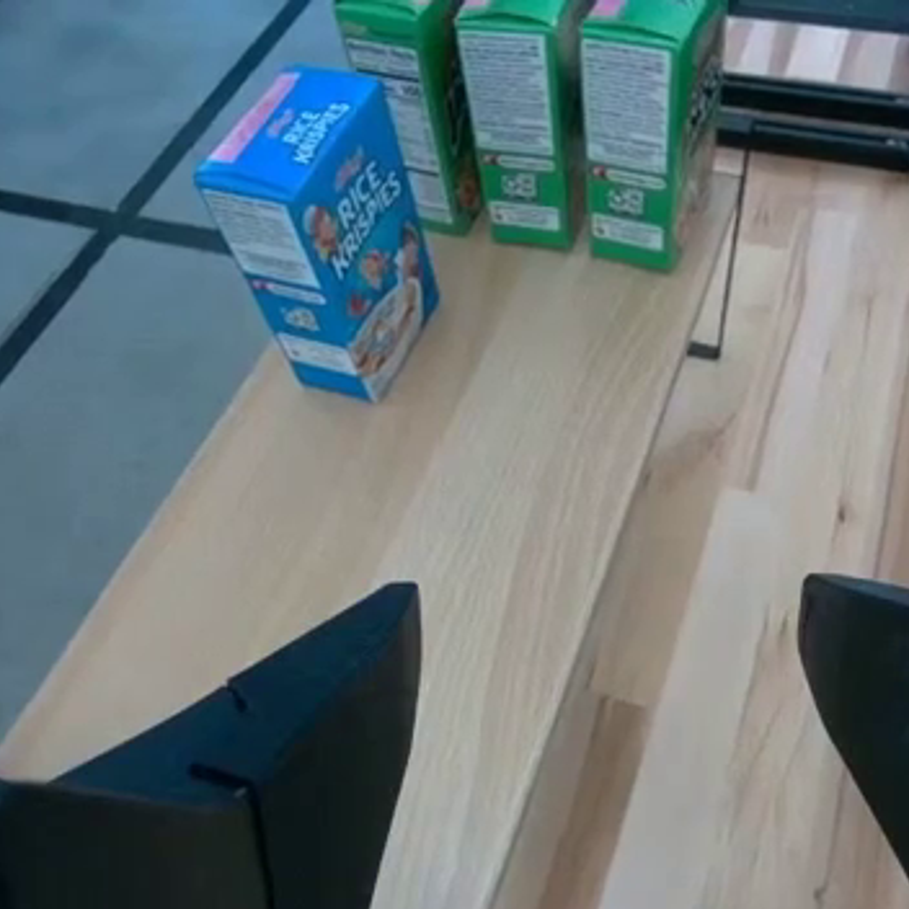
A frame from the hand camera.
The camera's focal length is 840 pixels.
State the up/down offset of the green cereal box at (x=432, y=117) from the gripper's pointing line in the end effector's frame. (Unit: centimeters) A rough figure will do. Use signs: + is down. -8
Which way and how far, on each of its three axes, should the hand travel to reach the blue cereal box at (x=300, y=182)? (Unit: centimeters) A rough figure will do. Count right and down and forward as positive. (-9, -5, +21)
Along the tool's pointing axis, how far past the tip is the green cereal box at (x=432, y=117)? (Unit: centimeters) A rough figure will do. 32
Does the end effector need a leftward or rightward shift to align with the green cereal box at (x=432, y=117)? left
